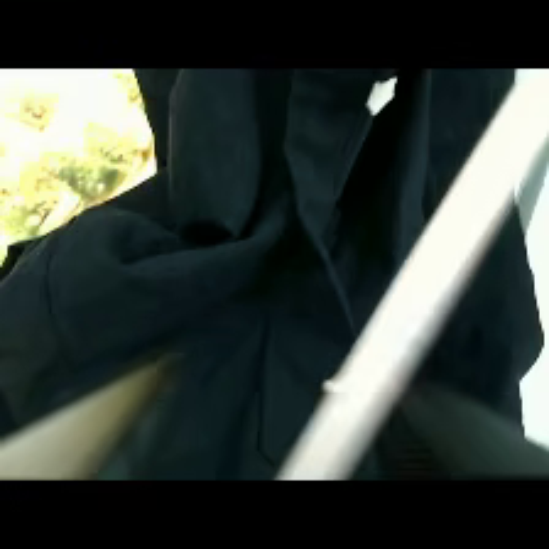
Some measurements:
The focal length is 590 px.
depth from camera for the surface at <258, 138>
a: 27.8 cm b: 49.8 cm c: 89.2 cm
a: 27.8 cm
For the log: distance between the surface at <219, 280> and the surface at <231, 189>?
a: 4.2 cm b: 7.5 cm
a: 4.2 cm
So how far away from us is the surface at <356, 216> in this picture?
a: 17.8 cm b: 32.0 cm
b: 32.0 cm
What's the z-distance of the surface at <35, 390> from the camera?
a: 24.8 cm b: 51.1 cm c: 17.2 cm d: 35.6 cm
a: 24.8 cm
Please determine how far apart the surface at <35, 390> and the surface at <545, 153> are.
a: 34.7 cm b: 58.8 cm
a: 34.7 cm
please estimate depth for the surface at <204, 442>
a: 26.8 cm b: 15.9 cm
a: 26.8 cm
